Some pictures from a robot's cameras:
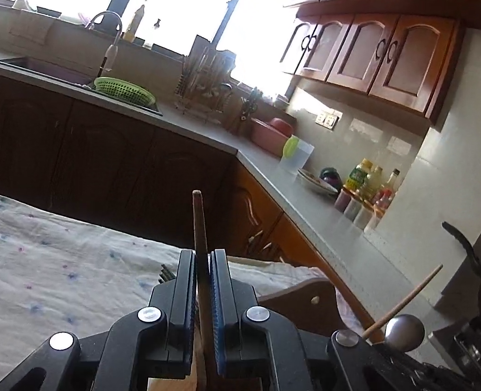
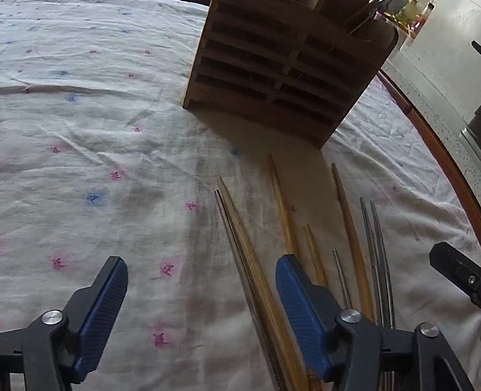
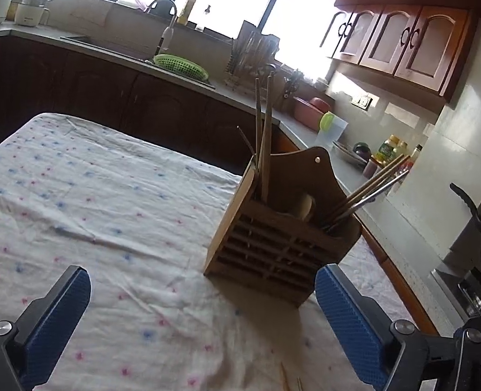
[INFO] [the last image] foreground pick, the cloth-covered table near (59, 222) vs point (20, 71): The cloth-covered table near (59, 222).
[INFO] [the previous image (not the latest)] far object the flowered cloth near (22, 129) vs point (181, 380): The flowered cloth near (22, 129).
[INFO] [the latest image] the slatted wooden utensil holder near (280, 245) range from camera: 35.9 centimeters.
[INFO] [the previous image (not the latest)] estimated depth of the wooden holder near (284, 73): 24.2 centimeters.
